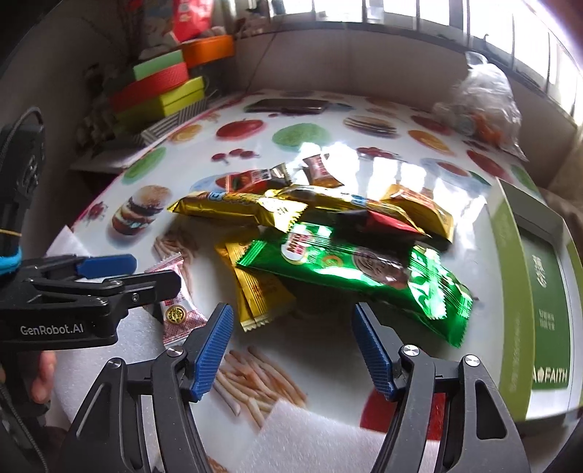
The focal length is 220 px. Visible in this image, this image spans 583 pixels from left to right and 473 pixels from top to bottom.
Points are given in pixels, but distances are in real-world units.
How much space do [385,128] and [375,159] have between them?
12.6 cm

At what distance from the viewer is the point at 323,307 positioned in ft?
0.464

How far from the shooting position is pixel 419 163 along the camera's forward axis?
24.1 cm

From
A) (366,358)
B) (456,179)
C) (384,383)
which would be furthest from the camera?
(456,179)

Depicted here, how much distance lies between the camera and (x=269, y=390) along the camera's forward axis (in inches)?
4.38

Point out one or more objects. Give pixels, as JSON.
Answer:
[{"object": "plastic bag", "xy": [481, 106]}, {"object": "open green box", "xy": [543, 291]}]

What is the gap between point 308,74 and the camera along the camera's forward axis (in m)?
0.486

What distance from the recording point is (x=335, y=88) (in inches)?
19.38

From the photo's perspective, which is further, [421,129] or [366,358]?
[421,129]

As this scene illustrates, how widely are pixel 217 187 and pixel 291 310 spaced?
0.163 m

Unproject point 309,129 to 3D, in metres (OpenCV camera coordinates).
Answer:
(0.030, -0.183, 0.312)

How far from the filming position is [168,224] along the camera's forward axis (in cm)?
20.5

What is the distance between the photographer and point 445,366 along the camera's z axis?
2.54 inches

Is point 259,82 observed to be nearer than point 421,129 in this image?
No

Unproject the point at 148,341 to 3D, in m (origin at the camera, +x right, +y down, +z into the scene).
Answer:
(-0.102, 0.067, 0.127)

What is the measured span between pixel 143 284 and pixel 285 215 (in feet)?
0.346

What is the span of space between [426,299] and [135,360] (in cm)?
19.3

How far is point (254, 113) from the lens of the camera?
0.391m
